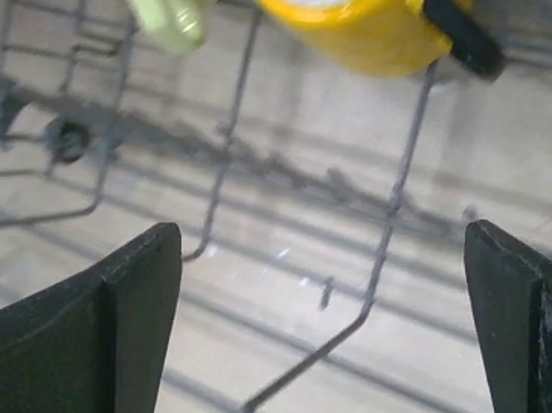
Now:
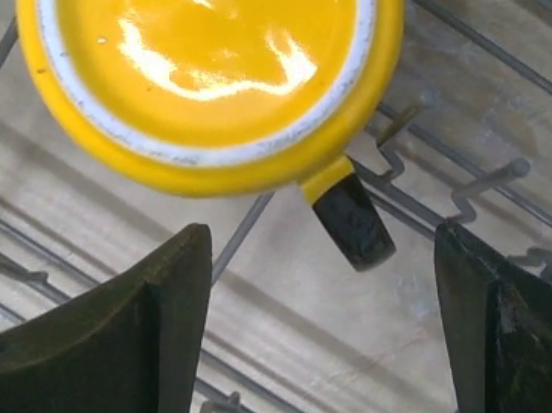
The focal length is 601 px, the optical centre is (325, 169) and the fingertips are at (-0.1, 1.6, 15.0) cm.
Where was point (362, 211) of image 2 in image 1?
[470, 28]
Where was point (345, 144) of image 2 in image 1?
out of view
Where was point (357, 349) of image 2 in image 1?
[548, 199]
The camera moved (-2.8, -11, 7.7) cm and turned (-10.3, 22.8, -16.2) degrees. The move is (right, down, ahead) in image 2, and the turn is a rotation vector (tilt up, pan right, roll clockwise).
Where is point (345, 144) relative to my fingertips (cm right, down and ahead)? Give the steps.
Same point in image 1: out of view, so can't triangulate
Estimated depth ≈ 13.1 cm
Right of the camera = (x − centre x) × depth ÷ focal length = (345 − 325) × 13.1 ÷ 601 = 0.4 cm
Down from the camera = (y − centre y) × depth ÷ focal length = (144 − 169) × 13.1 ÷ 601 = -0.5 cm
From the fingertips = (right, down, depth) − fingertips = (0.4, -0.5, 13.1) − (-0.1, 1.6, 15.0) = (0.5, -2.1, -1.9) cm
Between the fingers? no
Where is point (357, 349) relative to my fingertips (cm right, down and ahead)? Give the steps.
Same point in image 1: (548, 199)
Lens distortion: small
With the camera's turn undone = (548, 199) rotated by (10.3, -22.8, 16.2) degrees = (301, 117)
Shift in y = 117 − 349 = -232 px
Pixels from centre = 117 − 169 = -52 px
Depth = (focal length × move down − pixels from centre × move ahead) ÷ shift = (601 × (-11) − (-52) × 7.7) ÷ (-232) = (-6611 − (-400.4)) ÷ (-232) = -6210.6 ÷ (-232) = 26.8 cm
Right of the camera = (x − centre x) × depth ÷ focal length = (357 − 325) × 26.8 ÷ 601 = 1.4 cm
Down from the camera = (y − centre y) × depth ÷ focal length = (349 − 169) × 26.8 ÷ 601 = 8.0 cm
From the fingertips = (right, down, depth) − fingertips = (1.4, 8.0, 26.8) − (-0.1, 1.6, 15.0) = (1.5, 6.4, 11.8) cm
Between the fingers? no
